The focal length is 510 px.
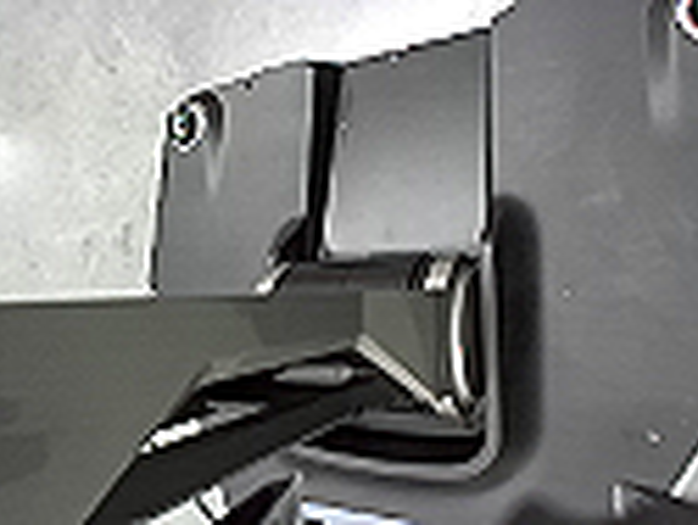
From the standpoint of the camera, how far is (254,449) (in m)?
0.21

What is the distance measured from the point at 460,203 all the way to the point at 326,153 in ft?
0.55

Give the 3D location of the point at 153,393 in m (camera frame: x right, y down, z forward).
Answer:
(-0.061, 0.041, 0.164)

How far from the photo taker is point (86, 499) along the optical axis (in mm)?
144

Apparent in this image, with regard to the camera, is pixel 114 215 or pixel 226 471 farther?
pixel 114 215

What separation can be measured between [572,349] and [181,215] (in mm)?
464

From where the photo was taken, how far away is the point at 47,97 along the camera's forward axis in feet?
4.10

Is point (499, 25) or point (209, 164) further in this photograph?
point (209, 164)

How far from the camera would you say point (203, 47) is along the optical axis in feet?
3.30

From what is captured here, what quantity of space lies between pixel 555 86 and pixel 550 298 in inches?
7.11

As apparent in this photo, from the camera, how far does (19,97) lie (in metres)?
1.31

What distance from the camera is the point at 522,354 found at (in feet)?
1.25

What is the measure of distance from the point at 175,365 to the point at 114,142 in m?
1.10

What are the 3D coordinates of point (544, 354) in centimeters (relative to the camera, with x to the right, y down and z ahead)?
(14.9, 7.1, 37.5)

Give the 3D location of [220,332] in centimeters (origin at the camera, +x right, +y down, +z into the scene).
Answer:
(-4.6, 2.5, 18.7)

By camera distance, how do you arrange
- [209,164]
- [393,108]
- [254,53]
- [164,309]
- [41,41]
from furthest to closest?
[41,41]
[254,53]
[209,164]
[393,108]
[164,309]

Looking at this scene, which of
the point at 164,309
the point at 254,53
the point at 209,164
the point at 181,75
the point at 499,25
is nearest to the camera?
the point at 164,309

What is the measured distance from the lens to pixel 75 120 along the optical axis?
119.5cm

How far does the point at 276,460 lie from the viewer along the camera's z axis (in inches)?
19.09

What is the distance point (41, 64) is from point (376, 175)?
112.2cm

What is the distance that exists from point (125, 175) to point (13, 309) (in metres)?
1.07

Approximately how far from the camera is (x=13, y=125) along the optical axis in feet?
4.31
